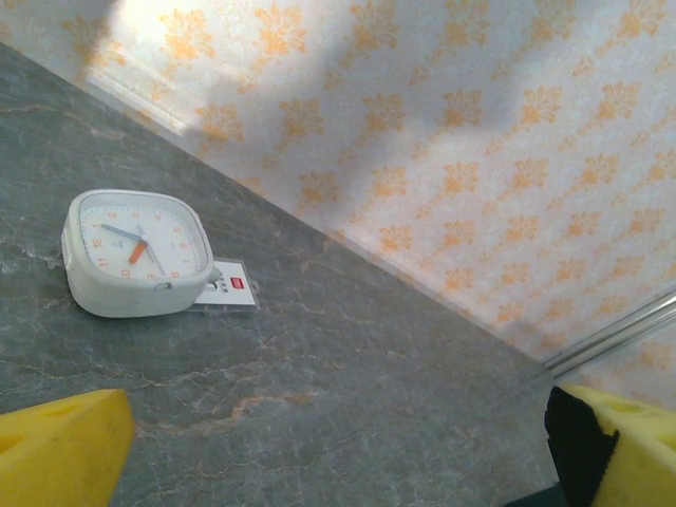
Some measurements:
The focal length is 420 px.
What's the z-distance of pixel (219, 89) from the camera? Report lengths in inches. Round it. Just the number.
18

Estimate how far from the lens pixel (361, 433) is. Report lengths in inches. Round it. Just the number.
14

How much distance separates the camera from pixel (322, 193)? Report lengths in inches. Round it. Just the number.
22

